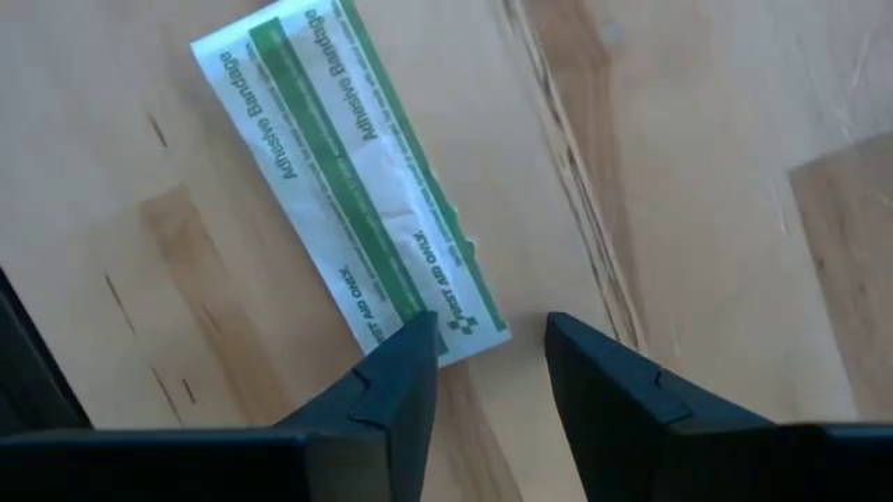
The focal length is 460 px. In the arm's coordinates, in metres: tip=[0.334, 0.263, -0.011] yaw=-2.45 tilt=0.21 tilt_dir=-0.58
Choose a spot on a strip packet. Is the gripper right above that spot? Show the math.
Strip packet: pixel (343, 181)
Where the gripper would land: (494, 328)
Offset right in the picture ≈ -0.035 m
Offset up in the picture ≈ 0.036 m
Picture right, in the arm's axes = (cos(yaw), sin(yaw)) = (cos(-2.45), sin(-2.45)) = (-0.770, -0.638)
Picture up, in the arm's axes = (-sin(yaw), cos(yaw)) = (0.638, -0.770)
Move = offset right × picture right + offset up × picture up = -0.035 × (-0.770, -0.638) + 0.036 × (0.638, -0.770) = (0.050, -0.005) m
New position = tip + move = (0.334, 0.263) + (0.050, -0.005) = (0.384, 0.258) m
Length of the move = √(0.050² + (-0.005)²) = 0.050 m
Lined up (within 0.02 m)? 0.050 ≥ 0.02, so no
